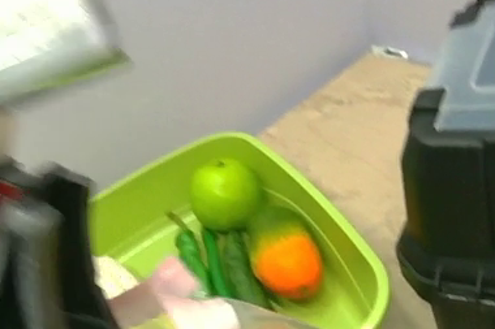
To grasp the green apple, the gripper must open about 8.1 cm.
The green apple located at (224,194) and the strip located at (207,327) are 46.5 cm apart.
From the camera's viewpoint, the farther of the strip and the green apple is the green apple.
